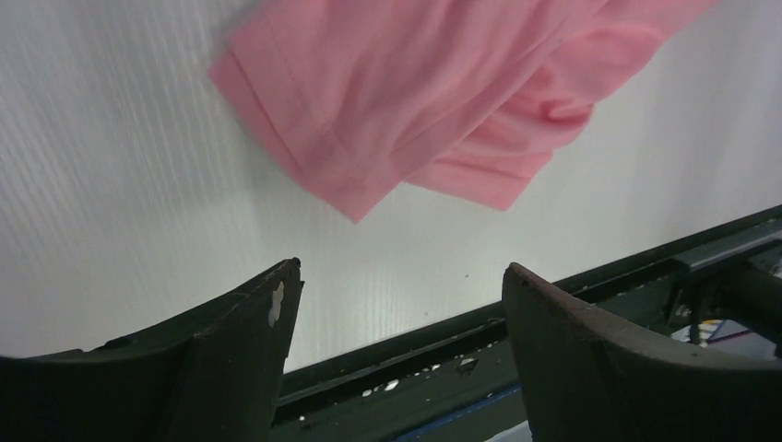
* **forward gap from the jaw tips along the gripper's axis to the pink cloth at pixel column 424, row 92:** 3.1 inches.
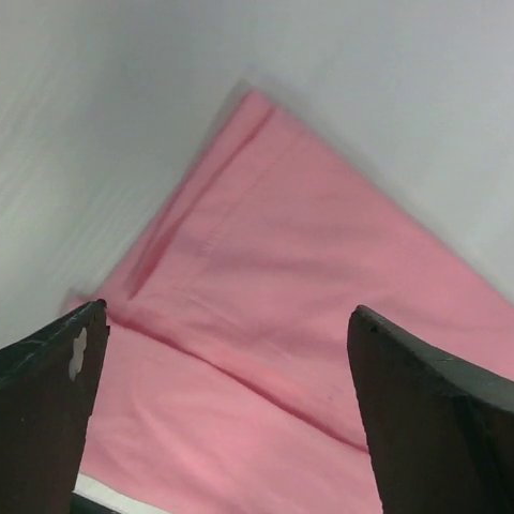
* **forward gap from the jaw tips along the gripper's axis to the pink cloth at pixel column 280, row 243:** 3.2 inches.
